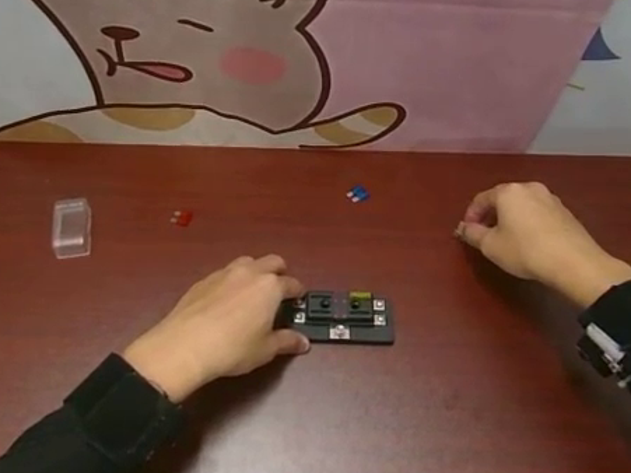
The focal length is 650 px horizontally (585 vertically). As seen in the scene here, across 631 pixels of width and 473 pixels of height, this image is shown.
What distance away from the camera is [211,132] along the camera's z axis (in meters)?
0.73

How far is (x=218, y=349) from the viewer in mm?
491

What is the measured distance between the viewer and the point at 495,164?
0.78 meters

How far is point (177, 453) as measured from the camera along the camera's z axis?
0.56 metres

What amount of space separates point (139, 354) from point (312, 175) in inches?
13.23

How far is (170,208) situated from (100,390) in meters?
0.29

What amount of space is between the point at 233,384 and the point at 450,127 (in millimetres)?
377

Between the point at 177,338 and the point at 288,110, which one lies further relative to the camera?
the point at 288,110

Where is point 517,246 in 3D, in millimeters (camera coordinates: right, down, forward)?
(173, 8, 570)

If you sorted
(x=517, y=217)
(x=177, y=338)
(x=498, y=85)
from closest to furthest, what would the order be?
(x=177, y=338) < (x=517, y=217) < (x=498, y=85)

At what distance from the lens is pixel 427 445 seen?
1.884ft

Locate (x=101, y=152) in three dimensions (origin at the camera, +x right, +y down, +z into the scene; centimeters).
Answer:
(-25.5, -11.1, 75.7)

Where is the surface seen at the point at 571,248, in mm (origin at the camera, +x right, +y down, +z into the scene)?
(211, 9, 549)

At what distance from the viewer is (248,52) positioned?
605 millimetres

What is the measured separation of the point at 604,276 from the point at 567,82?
0.777 ft

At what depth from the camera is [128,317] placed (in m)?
0.62

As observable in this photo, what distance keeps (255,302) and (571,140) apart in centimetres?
44.4

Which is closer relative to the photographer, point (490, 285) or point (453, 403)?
point (453, 403)

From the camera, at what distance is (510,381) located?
61.1 centimetres

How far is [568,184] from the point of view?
0.76m

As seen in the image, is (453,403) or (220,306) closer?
(220,306)

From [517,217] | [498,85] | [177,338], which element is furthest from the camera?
[498,85]

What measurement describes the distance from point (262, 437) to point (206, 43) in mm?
390
